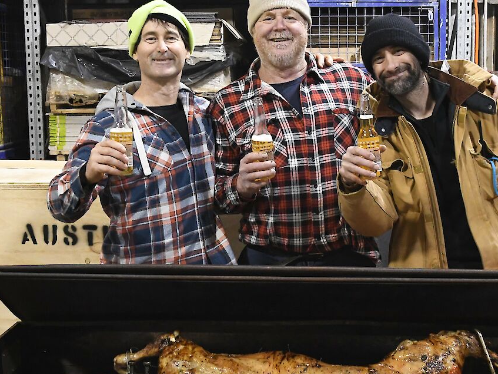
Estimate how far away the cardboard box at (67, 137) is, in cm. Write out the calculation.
Opposite edges: (49, 117), (92, 117)
Real span ≈ 27.5 cm
Span in the image = 92 - 49 = 43 px
Focal length ≈ 760 px
Depth = focal length * real span / span in the image = 760 * 27.5 / 43 = 486.0 cm
